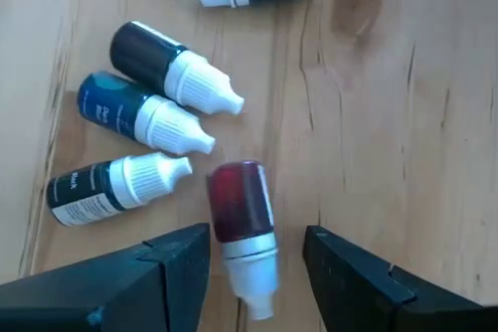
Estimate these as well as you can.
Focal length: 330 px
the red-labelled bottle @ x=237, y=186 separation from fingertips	21 mm
